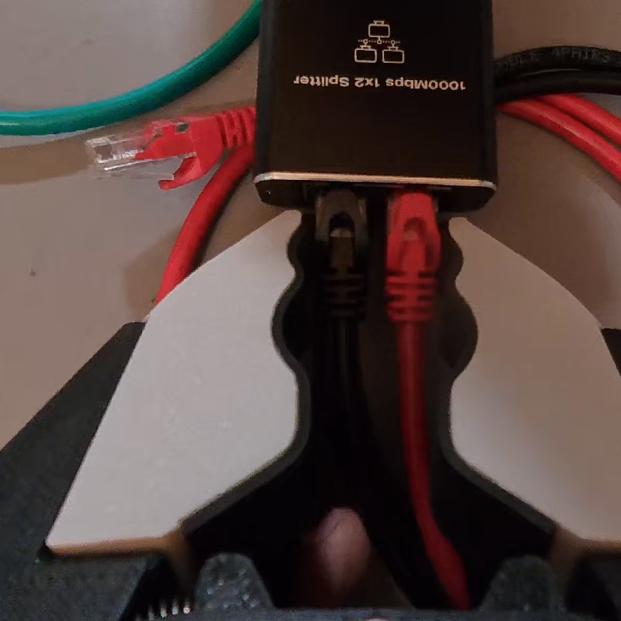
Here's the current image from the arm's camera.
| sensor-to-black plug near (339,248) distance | 4.8 inches. |
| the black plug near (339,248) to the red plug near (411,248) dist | 0.6 inches. |
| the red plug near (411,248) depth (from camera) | 4.7 inches. |
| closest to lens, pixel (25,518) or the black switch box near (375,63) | Pixel (25,518). |
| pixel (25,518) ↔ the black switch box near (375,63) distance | 4.0 inches. |
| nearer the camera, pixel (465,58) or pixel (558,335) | Pixel (558,335). |
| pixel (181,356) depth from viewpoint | 3.6 inches. |
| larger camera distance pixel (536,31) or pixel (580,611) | Pixel (536,31). |
